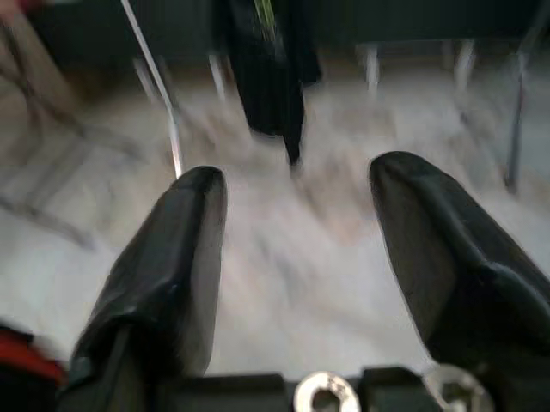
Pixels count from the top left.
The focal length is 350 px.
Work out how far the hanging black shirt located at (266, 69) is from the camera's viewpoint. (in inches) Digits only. 36.7
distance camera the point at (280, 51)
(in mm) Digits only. 909
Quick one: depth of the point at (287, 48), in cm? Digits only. 90.4
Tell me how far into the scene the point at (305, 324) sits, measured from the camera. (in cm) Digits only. 89.9
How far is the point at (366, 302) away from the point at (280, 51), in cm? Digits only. 69.6
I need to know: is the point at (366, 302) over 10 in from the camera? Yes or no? yes
